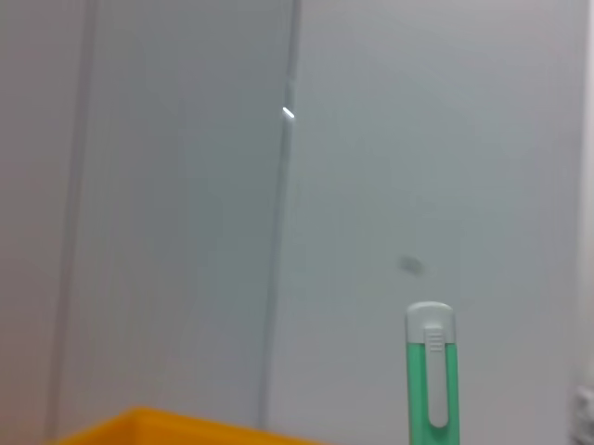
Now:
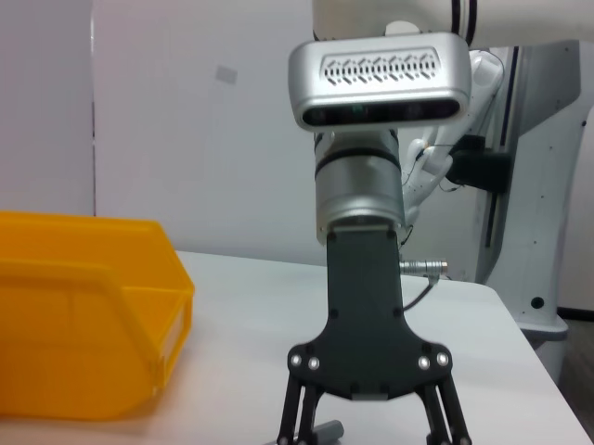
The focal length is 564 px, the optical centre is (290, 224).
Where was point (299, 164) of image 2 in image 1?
[502, 373]
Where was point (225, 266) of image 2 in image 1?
out of view
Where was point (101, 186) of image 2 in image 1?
[279, 377]
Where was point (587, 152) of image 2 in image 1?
out of view
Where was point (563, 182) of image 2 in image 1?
out of view
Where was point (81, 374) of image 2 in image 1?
out of view
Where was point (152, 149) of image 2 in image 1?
[334, 342]
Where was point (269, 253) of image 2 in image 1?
out of view
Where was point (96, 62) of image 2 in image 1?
[289, 252]
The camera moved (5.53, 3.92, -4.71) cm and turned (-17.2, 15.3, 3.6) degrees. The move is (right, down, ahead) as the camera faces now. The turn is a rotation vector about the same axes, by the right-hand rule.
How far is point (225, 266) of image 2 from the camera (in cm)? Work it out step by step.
Match in image 1: out of view, so can't triangulate
Estimated depth ≈ 78.8 cm
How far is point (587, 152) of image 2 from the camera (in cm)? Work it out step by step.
Match in image 1: out of view, so can't triangulate
Estimated depth ≈ 244.7 cm
